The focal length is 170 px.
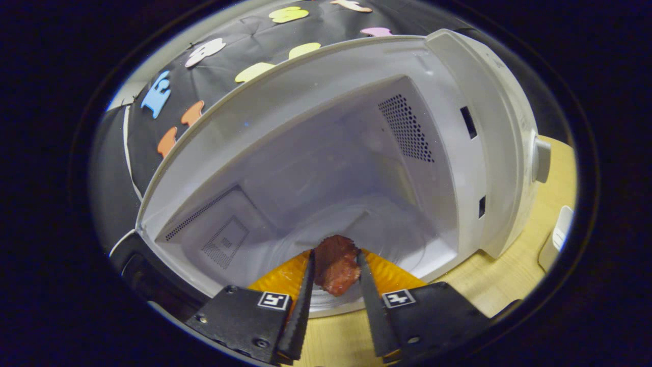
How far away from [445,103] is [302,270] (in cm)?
15.7

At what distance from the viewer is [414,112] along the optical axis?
89 mm

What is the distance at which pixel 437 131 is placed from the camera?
0.260 ft

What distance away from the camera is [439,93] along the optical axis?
0.062 metres

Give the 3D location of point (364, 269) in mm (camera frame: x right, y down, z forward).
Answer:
(26, 67, 103)

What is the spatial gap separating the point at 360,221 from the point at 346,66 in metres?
0.260

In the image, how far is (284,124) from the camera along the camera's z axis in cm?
6.5

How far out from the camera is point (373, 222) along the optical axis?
0.261 m

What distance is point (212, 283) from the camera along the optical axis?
0.406ft

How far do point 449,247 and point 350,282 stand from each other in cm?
12.9

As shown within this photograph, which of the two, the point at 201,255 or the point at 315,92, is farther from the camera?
the point at 201,255

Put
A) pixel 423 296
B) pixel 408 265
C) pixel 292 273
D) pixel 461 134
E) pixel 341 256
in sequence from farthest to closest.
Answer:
pixel 408 265 → pixel 341 256 → pixel 292 273 → pixel 461 134 → pixel 423 296

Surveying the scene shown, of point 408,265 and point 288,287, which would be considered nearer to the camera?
point 288,287

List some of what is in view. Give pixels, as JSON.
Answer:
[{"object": "glass turntable", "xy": [407, 255]}, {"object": "microwave", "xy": [356, 153]}]

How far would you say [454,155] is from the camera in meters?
0.080

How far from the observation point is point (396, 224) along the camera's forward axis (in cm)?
23.0

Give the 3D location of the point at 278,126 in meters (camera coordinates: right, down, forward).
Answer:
(-0.022, -0.031, 0.065)

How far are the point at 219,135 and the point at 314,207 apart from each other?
30.2 cm
